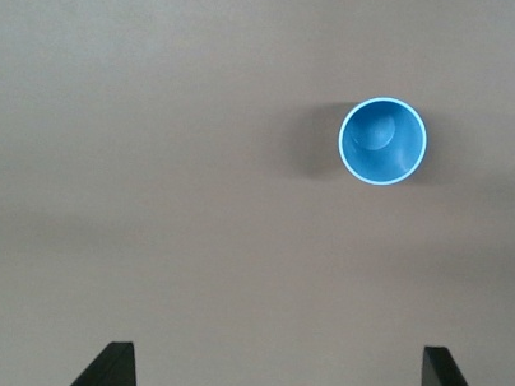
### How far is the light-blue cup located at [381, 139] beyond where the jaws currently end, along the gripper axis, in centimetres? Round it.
39 cm

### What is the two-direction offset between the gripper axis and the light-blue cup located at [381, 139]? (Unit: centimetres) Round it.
right by 9 cm, up by 6 cm

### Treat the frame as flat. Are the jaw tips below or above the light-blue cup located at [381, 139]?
below

